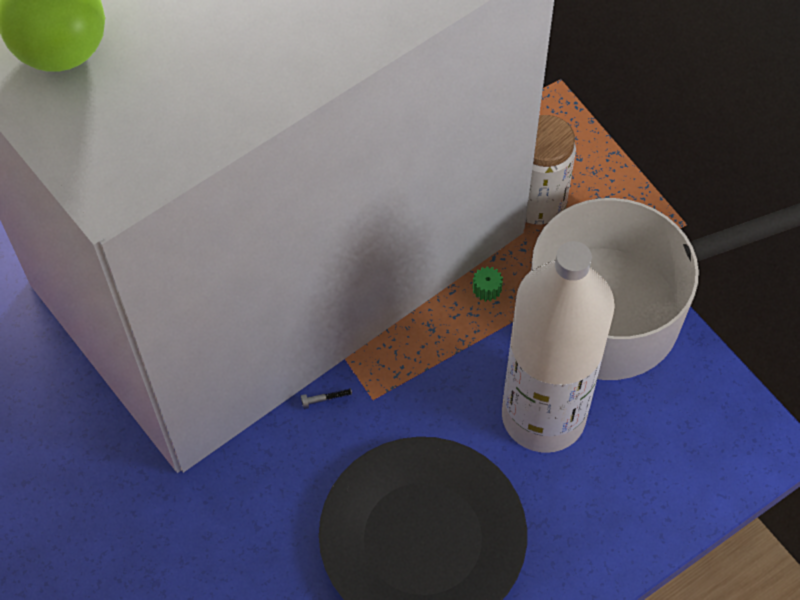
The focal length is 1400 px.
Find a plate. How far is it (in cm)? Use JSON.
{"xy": [423, 525], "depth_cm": 139.3}
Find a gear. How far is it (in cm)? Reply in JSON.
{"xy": [487, 284], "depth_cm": 151.1}
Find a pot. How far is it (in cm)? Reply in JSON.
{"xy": [645, 270], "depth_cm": 153.9}
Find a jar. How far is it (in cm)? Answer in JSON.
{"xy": [551, 169], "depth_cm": 148.1}
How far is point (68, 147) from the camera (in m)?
1.097
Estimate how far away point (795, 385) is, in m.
2.012
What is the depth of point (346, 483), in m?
1.402
